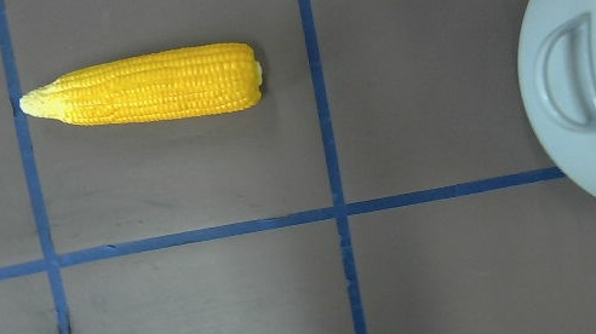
Query: The corn at (207, 80) length?
Result: About 7.2 inches.
Query: How far is the pot at (595, 41) to the corn at (207, 80)?
Result: About 10.0 inches.
Query: What's the z-distance of the corn at (207, 80) from the camera?
Result: About 16.0 inches.
Query: Ignore everything else; how wide is the corn at (207, 80)?
Result: About 1.9 inches.
